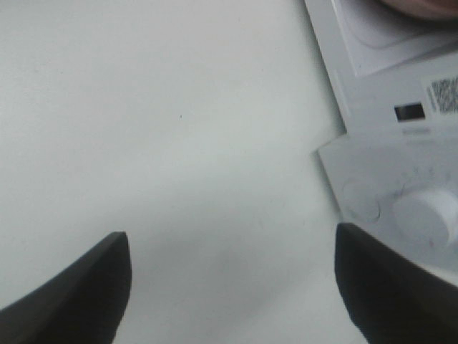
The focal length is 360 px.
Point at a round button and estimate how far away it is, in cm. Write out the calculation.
Pixel: (425, 211)
Edge pixels: (425, 188), (425, 244)
Size in the image = 244 - 188 = 56 px
Physical size ~ 3.3 cm
Depth = focal length * physical size / size in the image = 360 * 3.3 / 56 = 21.2 cm
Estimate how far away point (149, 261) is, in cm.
25.7
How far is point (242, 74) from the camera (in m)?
0.288
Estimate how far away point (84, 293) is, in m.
0.084
